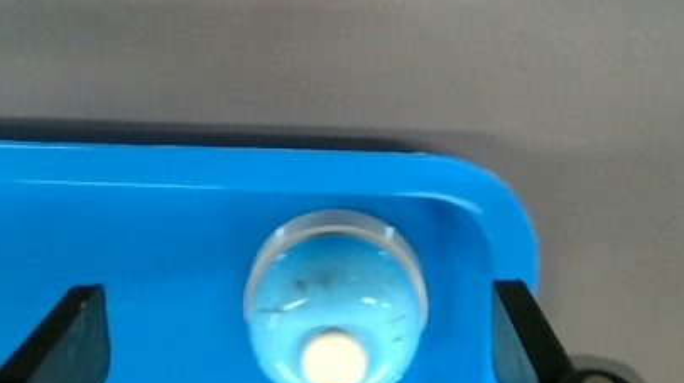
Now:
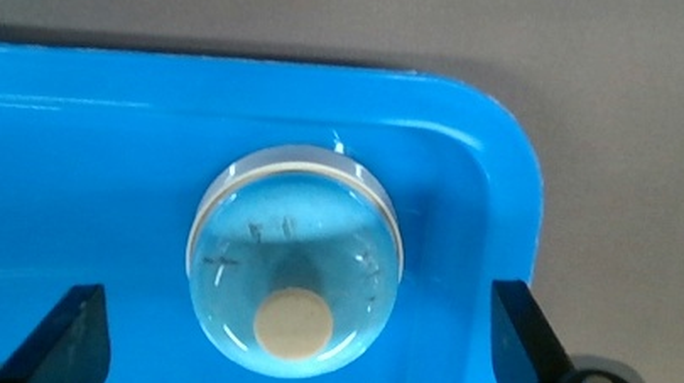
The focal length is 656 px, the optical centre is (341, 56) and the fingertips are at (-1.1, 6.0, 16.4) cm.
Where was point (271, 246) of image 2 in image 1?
[313, 297]
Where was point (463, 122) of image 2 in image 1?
[466, 192]
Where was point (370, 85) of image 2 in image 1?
[387, 165]
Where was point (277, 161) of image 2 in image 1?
[317, 224]
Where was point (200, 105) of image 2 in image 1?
[251, 186]
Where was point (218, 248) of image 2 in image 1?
[270, 299]
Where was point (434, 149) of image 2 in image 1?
[447, 213]
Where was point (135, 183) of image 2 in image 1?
[200, 244]
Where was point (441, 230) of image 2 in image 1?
[458, 279]
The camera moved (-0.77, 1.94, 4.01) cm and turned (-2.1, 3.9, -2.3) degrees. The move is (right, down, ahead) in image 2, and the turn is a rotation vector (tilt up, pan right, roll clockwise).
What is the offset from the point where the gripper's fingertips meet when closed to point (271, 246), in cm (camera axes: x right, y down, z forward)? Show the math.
Same point in image 1: (313, 297)
Lens distortion: small, but there's too little parallax to triangulate reliably
Depth ~ 16.6 cm
Right of the camera = (x - centre x) * depth / focal length = (271 - 341) * 16.6 / 656 = -1.8 cm
Down from the camera = (y - centre y) * depth / focal length = (246 - 56) * 16.6 / 656 = 4.8 cm
From the fingertips = (right, down, depth) - fingertips = (-1.8, 4.8, 16.6) - (-1.1, 6.0, 16.4) = (-0.7, -1.2, 0.2) cm
Between the fingers? maybe
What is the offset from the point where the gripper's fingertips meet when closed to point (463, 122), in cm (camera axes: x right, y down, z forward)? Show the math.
Same point in image 1: (466, 192)
Lens distortion: small
Corrected for the turn = (466, 192) rotated by (2.1, -3.9, 2.3) degrees = (415, 170)
Disparity in x = 415 - 463 = -48 px
Pixels from centre = 415 - 341 = 74 px
Depth = (focal length * move right - pixels from centre * move ahead) / disparity = (656 * (-0.77) - 74 * 4.01) / (-48) = (-505.12 - 296.74) / (-48) = -801.86 / (-48) = 16.7 cm
Right of the camera = (x - centre x) * depth / focal length = (463 - 341) * 16.7 / 656 = 3.1 cm
Down from the camera = (y - centre y) * depth / focal length = (122 - 56) * 16.7 / 656 = 1.7 cm
From the fingertips = (right, down, depth) - fingertips = (3.1, 1.7, 16.7) - (-1.1, 6.0, 16.4) = (4.2, -4.3, 0.3) cm
Between the fingers? no
